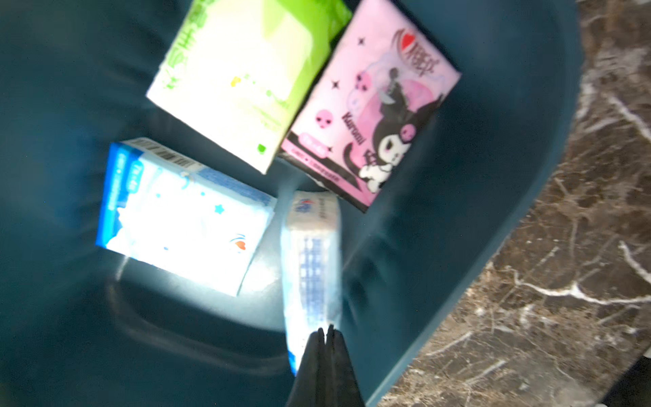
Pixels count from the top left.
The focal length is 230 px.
False or true: from the camera, it is false that the blue-white packet seen at (181,218) is right of the pink packet seen at (385,83)?
Answer:
True.
Would the blue-white packet seen at (181,218) get closer to the centre if the camera's view shifted left?
Answer:
Yes.
